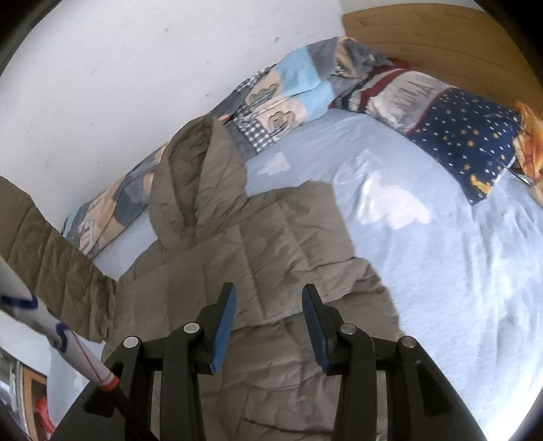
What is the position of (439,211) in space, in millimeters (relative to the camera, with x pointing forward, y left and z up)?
(250, -277, 35)

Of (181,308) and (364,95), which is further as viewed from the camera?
(364,95)

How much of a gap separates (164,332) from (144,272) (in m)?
0.19

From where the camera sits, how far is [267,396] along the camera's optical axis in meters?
0.17

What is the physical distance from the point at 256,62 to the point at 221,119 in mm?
486

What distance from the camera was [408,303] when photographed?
196 mm

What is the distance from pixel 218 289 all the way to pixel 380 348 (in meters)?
0.23

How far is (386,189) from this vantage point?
31.8cm

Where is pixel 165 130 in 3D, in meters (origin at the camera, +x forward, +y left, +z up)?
(0.899, 0.531, 0.534)

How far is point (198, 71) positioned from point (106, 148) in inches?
25.65

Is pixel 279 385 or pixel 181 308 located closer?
pixel 279 385

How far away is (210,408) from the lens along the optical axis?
0.563ft

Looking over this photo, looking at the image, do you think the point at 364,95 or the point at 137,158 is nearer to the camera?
the point at 364,95

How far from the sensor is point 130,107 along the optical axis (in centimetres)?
74.9

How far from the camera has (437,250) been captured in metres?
0.21

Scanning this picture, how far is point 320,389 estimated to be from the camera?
5.98 inches

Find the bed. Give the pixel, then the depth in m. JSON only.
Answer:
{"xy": [441, 271], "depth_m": 0.195}

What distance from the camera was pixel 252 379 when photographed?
0.601 ft

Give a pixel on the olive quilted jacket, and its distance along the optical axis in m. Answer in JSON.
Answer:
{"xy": [265, 258], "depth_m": 0.269}
